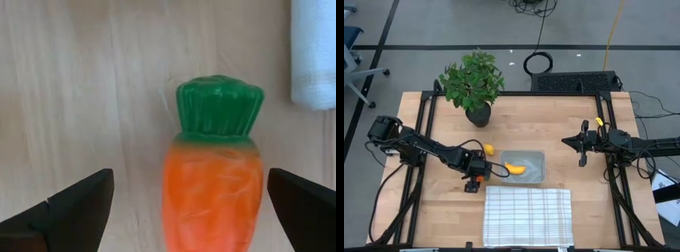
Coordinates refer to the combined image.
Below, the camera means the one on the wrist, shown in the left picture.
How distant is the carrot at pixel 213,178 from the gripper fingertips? 2.7 centimetres.
